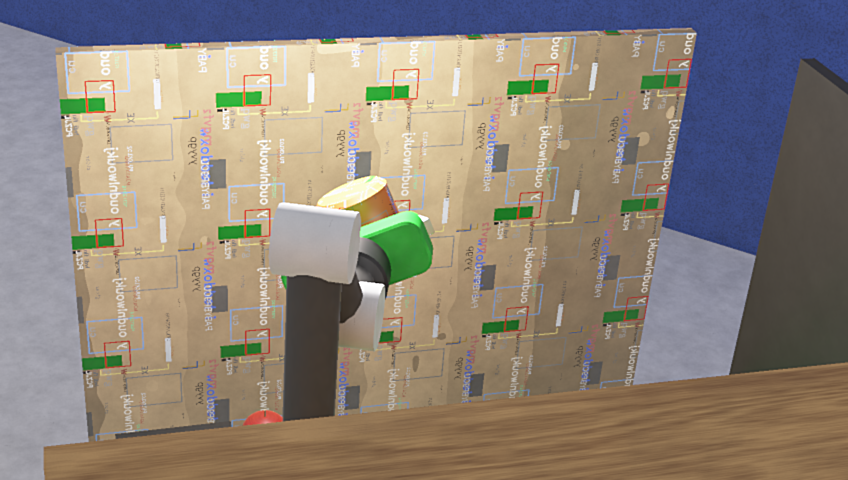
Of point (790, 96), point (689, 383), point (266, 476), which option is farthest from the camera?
point (790, 96)

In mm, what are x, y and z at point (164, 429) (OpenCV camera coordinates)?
(-327, 239, 1600)

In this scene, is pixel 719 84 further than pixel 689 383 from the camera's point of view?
Yes

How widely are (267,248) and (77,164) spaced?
311 millimetres

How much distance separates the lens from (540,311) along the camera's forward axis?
2.116m

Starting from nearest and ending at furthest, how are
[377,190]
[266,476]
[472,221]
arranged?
[266,476], [377,190], [472,221]

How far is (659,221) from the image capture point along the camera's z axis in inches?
82.03

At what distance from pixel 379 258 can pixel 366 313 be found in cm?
11.4

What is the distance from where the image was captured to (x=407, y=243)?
1.276m

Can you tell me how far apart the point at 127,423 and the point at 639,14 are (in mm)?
2144

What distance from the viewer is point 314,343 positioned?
1.101 metres

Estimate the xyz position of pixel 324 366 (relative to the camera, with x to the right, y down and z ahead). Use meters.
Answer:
(-0.088, 0.111, 1.116)

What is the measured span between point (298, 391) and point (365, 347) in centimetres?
7.7

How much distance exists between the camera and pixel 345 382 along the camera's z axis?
208.9 centimetres

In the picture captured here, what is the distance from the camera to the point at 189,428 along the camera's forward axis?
1.605 metres

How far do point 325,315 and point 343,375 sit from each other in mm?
1002

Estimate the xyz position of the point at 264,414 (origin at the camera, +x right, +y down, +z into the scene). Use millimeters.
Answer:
(-203, 223, 1618)

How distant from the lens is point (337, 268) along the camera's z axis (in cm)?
105.8

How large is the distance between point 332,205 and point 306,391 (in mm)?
292

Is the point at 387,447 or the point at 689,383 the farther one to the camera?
the point at 689,383

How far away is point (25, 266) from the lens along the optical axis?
11.265ft

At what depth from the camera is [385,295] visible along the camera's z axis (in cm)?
124.4
